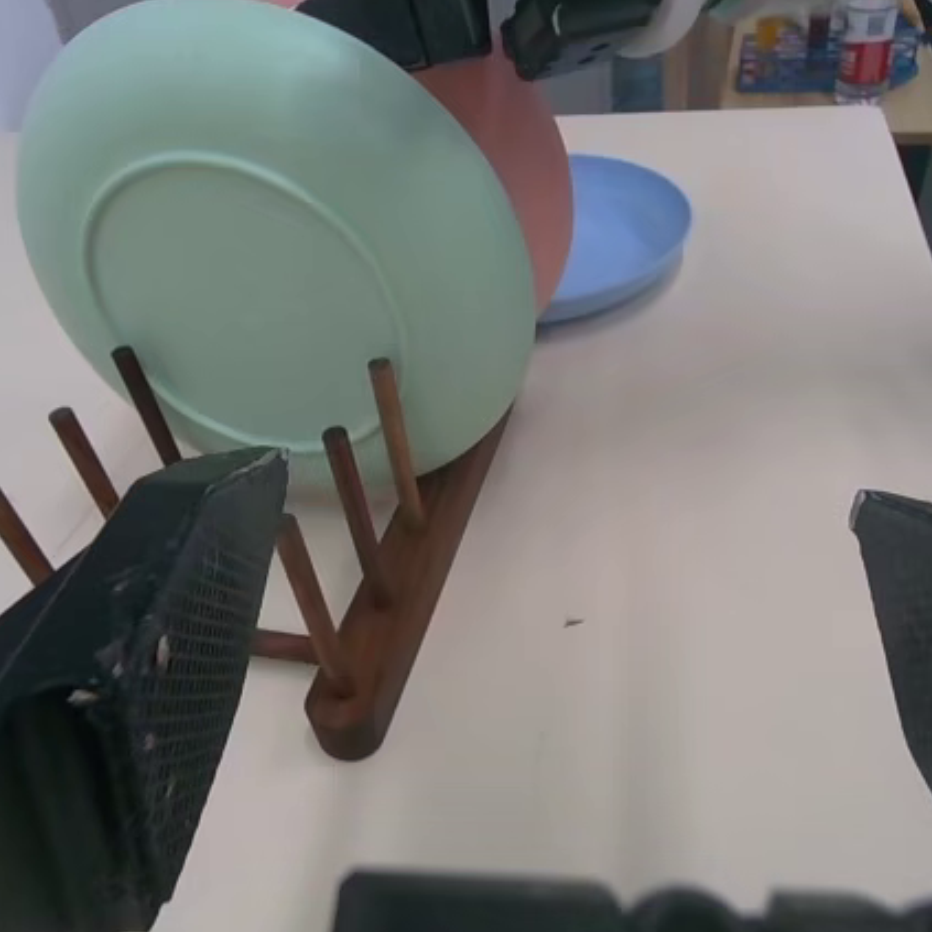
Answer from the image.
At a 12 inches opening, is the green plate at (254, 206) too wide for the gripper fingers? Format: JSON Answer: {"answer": false}
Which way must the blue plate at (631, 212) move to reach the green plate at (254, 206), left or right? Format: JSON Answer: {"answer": "left"}
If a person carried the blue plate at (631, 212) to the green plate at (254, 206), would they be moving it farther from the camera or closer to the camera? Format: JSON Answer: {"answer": "closer"}
